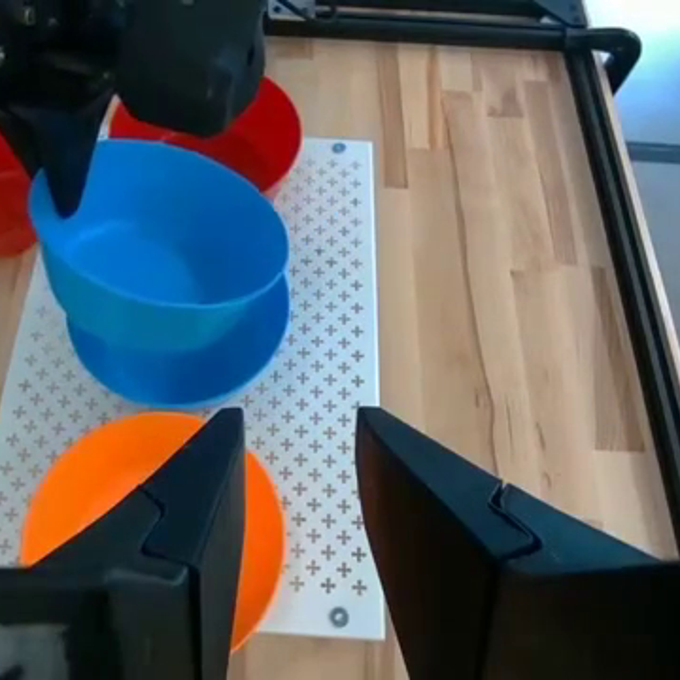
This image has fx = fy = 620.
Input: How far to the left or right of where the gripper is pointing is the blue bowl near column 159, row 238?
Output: I'd say 0.06 m left.
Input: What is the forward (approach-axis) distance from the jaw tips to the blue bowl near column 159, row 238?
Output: 0.24 m.
